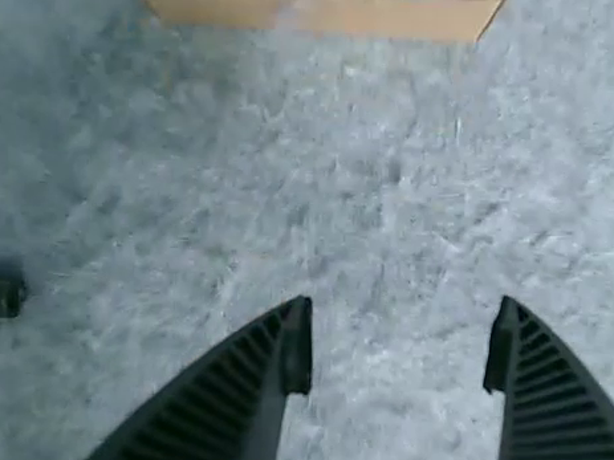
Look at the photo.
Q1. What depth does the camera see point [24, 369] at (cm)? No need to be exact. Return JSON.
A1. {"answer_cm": 28}

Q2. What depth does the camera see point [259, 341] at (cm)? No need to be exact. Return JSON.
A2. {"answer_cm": 12}

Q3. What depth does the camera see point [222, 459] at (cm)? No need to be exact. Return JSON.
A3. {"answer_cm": 9}

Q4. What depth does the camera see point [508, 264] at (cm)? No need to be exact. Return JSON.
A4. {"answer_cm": 27}

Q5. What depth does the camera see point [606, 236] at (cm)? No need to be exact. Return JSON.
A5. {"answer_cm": 27}

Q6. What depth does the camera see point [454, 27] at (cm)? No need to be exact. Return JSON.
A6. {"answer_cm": 26}

